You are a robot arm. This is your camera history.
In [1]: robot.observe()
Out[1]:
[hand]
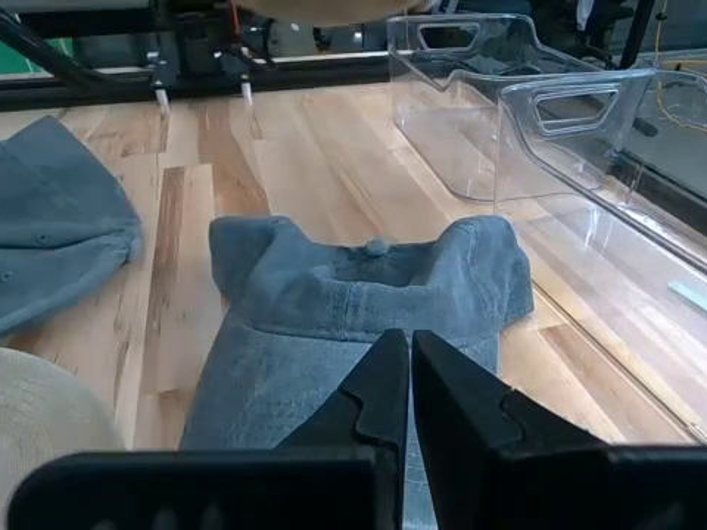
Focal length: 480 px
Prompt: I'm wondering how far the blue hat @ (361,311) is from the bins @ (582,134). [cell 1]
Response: Around 27.6 cm

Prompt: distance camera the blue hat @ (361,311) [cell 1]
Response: Around 21.6 cm

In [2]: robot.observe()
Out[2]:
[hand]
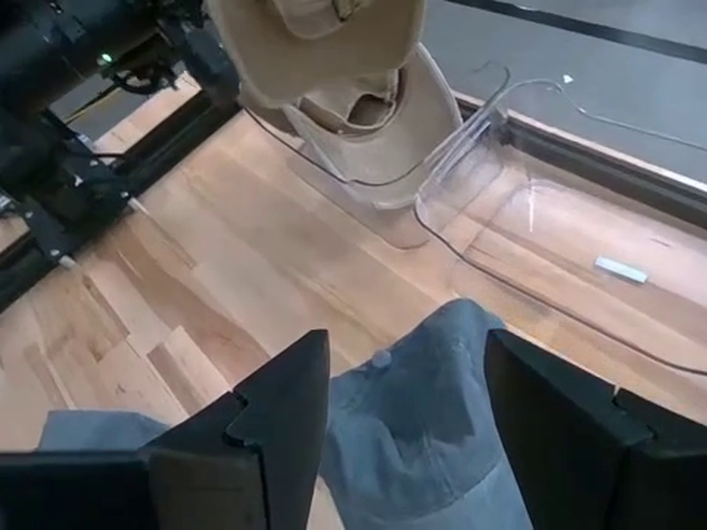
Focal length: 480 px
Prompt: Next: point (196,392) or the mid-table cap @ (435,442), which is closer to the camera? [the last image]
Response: The mid-table cap @ (435,442)

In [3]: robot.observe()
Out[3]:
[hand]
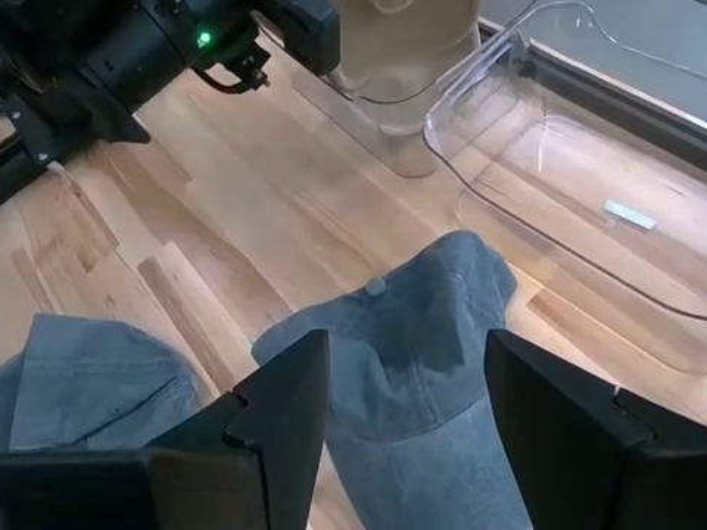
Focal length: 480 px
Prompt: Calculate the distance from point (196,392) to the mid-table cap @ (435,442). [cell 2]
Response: Around 24.3 cm

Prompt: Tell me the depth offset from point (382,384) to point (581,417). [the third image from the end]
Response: Around 16.1 cm

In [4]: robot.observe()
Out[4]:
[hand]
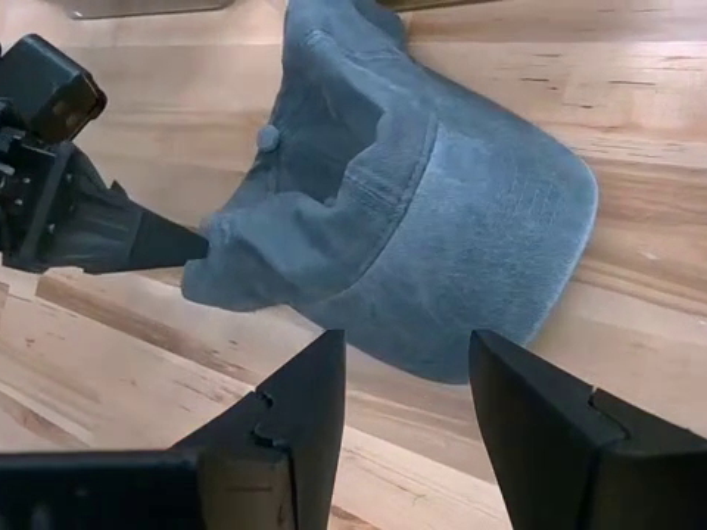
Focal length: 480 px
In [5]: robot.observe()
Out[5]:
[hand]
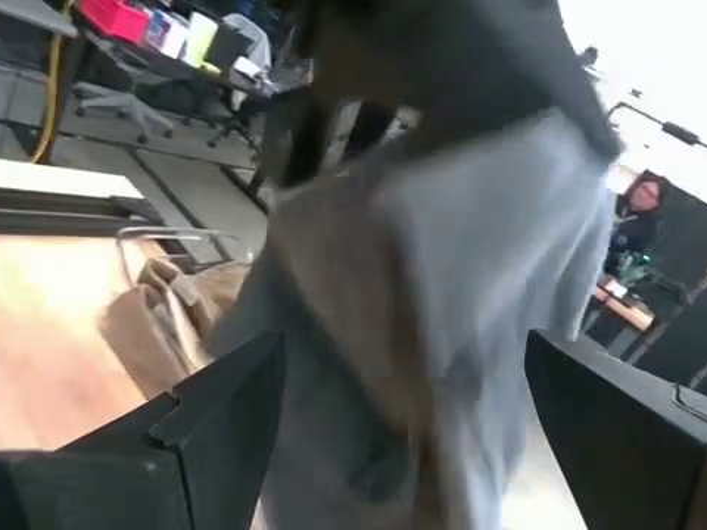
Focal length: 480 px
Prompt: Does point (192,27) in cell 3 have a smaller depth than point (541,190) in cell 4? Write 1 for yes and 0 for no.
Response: 0

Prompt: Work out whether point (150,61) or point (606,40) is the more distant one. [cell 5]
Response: Point (606,40)

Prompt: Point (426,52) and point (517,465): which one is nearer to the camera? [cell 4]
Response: Point (517,465)

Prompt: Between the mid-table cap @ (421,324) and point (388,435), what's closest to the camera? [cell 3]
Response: Point (388,435)

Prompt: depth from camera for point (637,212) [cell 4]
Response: Around 22.3 cm

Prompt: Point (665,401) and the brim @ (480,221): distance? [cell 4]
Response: Around 11.8 cm

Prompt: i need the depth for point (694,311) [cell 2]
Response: Around 35.6 cm

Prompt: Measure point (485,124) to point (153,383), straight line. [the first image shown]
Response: Around 28.4 cm

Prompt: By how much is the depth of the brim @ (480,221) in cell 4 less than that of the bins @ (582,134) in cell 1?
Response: 18.4 cm

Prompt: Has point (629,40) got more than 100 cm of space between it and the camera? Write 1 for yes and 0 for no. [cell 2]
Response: 1

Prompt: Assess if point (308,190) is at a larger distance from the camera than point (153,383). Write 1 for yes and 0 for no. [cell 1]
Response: 1

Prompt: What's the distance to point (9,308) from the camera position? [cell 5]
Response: Around 48.0 cm

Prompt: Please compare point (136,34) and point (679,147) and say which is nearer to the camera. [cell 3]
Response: Point (136,34)

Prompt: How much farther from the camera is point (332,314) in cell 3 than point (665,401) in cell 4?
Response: 18.5 cm

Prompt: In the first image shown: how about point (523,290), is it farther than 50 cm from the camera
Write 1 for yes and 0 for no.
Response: 0

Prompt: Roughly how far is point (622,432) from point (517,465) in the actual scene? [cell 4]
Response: Around 2.4 cm

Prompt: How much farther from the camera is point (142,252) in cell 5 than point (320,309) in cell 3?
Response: 27.3 cm

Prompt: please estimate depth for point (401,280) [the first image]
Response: Around 29.7 cm

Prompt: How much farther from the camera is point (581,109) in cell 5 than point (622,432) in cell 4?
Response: 5.0 cm

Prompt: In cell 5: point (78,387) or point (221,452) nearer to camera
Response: Point (221,452)

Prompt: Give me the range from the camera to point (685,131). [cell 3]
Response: Around 37.8 cm

